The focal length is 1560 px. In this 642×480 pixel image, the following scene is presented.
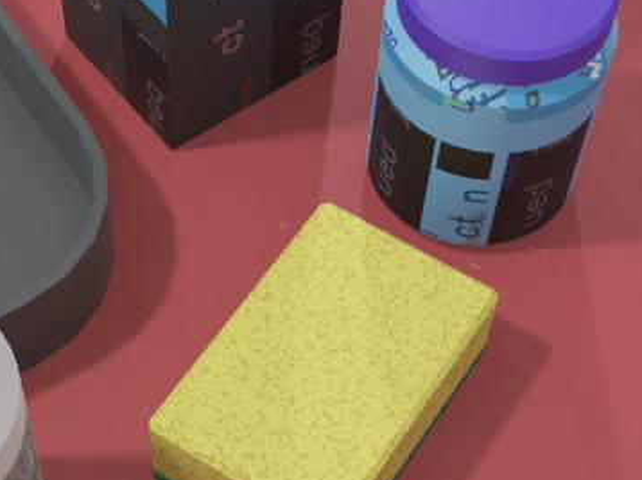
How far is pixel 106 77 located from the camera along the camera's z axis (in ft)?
1.872

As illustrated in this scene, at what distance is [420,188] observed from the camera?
516 millimetres

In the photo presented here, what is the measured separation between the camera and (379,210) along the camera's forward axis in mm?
545

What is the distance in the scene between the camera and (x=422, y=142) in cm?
49.9

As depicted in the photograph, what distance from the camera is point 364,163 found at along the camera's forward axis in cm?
55.7

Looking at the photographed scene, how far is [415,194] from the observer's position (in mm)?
520

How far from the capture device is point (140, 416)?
0.493m
